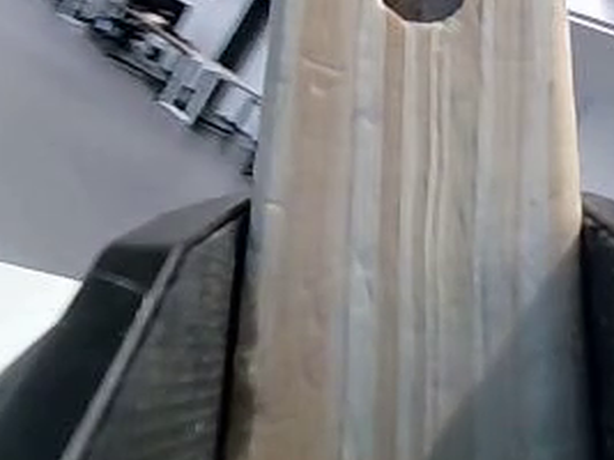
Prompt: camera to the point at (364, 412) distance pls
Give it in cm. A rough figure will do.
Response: 8 centimetres

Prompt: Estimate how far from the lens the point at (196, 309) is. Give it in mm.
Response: 76 millimetres

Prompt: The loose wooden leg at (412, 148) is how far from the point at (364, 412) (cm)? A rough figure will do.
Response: 3 centimetres

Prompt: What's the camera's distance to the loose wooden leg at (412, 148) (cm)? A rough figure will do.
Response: 9 centimetres

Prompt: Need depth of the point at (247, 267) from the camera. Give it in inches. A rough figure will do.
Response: 3 inches

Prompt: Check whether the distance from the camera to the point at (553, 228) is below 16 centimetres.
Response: Yep

